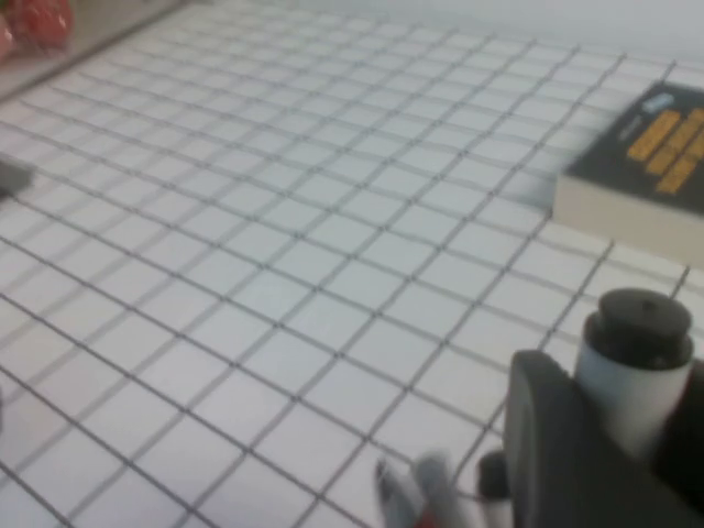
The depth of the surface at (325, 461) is 337 mm.
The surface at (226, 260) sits 476 mm from the camera.
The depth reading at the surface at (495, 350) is 383 mm.
